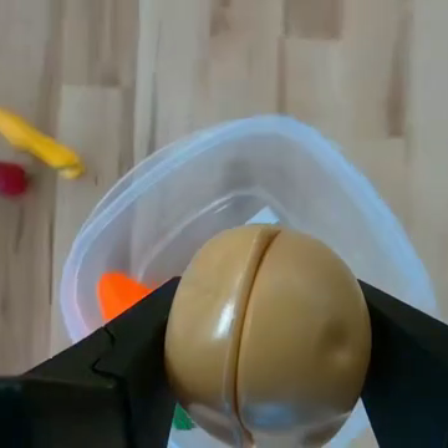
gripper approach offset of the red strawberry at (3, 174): 4.8 inches
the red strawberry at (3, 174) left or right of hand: Left
